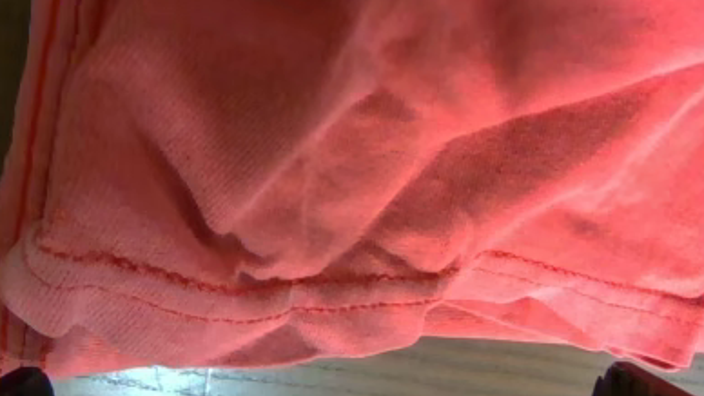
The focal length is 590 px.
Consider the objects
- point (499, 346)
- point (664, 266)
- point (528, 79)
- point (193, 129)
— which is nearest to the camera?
point (193, 129)

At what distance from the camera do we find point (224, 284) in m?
0.110

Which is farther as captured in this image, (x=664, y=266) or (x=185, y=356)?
(x=664, y=266)

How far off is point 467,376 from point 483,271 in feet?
0.168

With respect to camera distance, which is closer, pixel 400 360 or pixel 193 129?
pixel 193 129

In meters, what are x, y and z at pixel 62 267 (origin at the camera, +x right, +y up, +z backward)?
(-0.050, -0.012, -0.099)

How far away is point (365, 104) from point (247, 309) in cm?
4.6

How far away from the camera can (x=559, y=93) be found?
0.419 feet

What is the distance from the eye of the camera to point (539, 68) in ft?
0.405

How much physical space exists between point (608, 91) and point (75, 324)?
120 mm

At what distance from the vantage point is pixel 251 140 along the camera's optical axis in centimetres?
10.1

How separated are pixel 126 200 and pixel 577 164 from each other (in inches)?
3.81

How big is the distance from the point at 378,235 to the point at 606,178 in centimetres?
6.0

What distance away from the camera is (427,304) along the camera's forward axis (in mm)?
133

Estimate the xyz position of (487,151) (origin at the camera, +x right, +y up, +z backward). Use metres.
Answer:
(0.029, 0.010, -0.131)

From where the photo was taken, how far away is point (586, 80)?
12.7 centimetres

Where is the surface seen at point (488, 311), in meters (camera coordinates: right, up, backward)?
(0.037, -0.031, -0.162)

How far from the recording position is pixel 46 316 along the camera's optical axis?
0.103m

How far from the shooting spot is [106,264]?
10.1cm

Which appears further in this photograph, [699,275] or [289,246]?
[699,275]

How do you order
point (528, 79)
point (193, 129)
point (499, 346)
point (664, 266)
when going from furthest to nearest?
point (499, 346) → point (664, 266) → point (528, 79) → point (193, 129)

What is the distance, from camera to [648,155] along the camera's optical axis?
0.486ft

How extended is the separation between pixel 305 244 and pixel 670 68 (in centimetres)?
9.1
